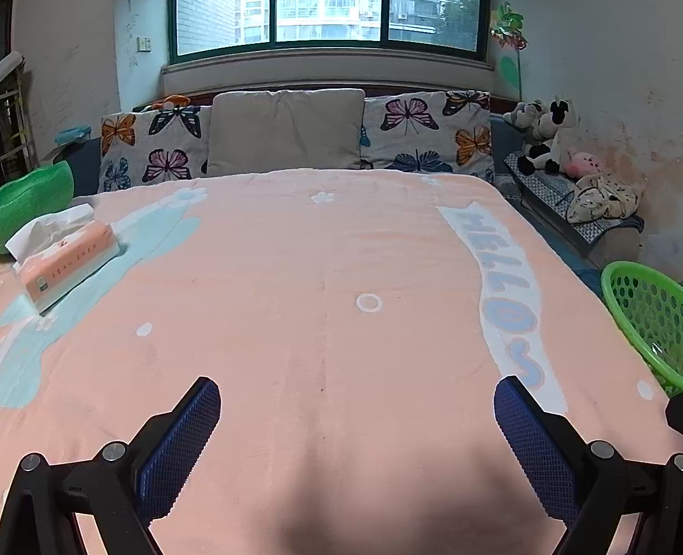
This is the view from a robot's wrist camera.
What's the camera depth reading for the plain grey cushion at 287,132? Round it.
That's 117cm.
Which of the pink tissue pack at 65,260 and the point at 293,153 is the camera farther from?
Looks like the point at 293,153.
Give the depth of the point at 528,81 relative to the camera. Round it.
About 135cm.
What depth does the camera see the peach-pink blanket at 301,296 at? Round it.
I'd estimate 34cm.
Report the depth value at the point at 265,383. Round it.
Around 25cm.
